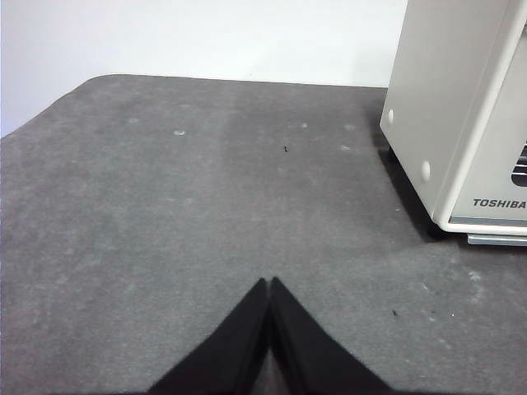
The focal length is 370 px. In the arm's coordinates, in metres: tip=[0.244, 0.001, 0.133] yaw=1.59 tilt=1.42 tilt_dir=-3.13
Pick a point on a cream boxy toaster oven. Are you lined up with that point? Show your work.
Cream boxy toaster oven: pixel (454, 118)
Spot straight below the gripper: below the picture
Error right in the picture ≈ 0.135 m
Error up in the picture ≈ 0.177 m
Picture right, in the arm's axes = (cos(yaw), sin(yaw)) = (cos(1.59), sin(1.59)) = (-0.019, 1.000)
Picture up, in the arm's axes = (-sin(yaw), cos(yaw)) = (-1.000, -0.019)
Move = error right × picture right + error up × picture up = 0.135 × (-0.019, 1.000) + 0.177 × (-1.000, -0.019) = (-0.180, 0.132) m
Goal = tip + move = (0.244, 0.001) + (-0.180, 0.132) = (0.064, 0.133) m
Length of the move = √((-0.180)² + 0.132²) = 0.223 m
Lined up (within 0.02 m)? 0.223 ≥ 0.02, so no
